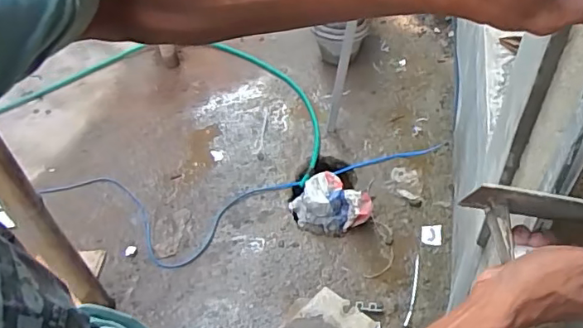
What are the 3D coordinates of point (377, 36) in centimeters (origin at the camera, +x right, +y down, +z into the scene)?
(41.3, -60.5, 251.8)

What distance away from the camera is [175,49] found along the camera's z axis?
2395 mm

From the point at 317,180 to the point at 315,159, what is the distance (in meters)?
0.235

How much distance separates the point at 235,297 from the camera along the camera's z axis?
162.4 centimetres

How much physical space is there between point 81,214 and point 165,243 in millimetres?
339

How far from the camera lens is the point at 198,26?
1.269ft

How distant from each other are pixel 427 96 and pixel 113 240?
1350 millimetres

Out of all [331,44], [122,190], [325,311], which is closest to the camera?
[325,311]

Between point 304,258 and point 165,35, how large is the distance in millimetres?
1374

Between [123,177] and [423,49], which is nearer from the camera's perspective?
[123,177]

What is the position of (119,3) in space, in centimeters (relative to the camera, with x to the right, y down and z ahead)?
(-11.3, -10.6, 37.4)

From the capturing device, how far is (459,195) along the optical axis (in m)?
1.753

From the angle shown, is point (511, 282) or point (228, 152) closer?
point (511, 282)

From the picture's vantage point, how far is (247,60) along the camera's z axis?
8.029 feet

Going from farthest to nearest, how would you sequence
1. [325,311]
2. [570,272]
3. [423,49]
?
[423,49]
[325,311]
[570,272]

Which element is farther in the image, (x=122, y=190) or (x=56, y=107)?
(x=56, y=107)

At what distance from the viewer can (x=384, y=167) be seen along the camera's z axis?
1.964 m

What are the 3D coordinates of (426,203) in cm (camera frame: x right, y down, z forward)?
(48.2, 14.0, 182.0)

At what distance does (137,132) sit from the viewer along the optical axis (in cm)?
211.7

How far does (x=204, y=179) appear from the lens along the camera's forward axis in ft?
6.426

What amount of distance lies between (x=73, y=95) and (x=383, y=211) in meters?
1.368

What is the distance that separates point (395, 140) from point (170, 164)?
86.3cm

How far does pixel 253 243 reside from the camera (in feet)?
5.760
